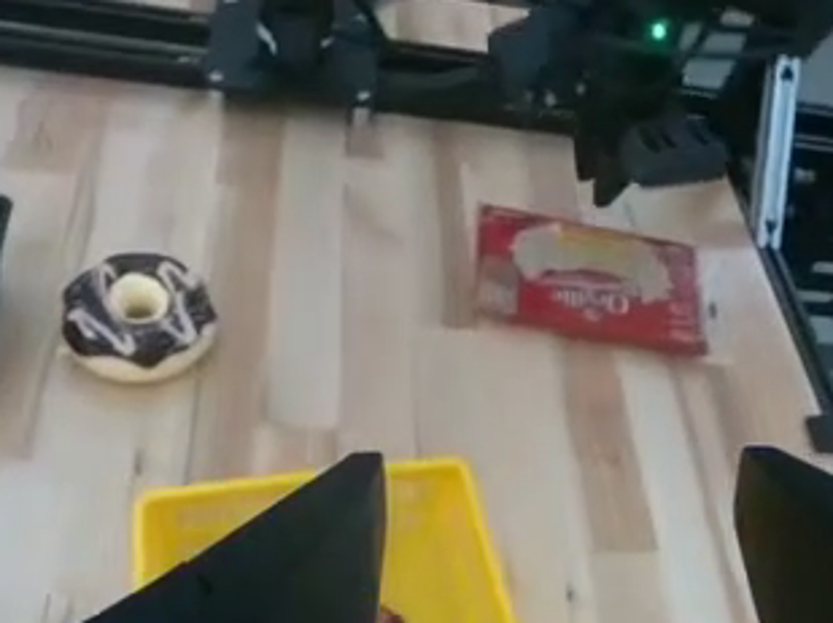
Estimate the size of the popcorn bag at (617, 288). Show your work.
True size ~ 15.8 cm
Edge pixels: (479, 260), (701, 305)
Apparent size = sqrt((701 - 479)**2 + (305 - 260)**2) = 227 px
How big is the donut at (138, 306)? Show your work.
True size ~ 7.9 cm
Edge pixels: (63, 318), (217, 318)
Apparent size = 217 - 63 = 154 px
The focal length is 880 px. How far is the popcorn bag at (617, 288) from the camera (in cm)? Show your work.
Depth = focal length * true size / apparent size = 880 * 15.8 / 227 = 61.3 cm
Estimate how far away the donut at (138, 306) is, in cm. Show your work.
Depth = focal length * true size / apparent size = 880 * 7.9 / 154 = 45.1 cm
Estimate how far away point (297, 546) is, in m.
0.08
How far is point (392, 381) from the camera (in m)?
0.53
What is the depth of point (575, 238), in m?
0.62
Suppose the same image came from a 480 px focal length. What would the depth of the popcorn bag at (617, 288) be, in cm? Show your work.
Depth = focal length * true size / apparent size = 480 * 15.8 / 227 = 33.4 cm
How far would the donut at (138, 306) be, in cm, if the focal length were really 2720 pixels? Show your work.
Depth = focal length * true size / apparent size = 2720 * 7.9 / 154 = 139.5 cm
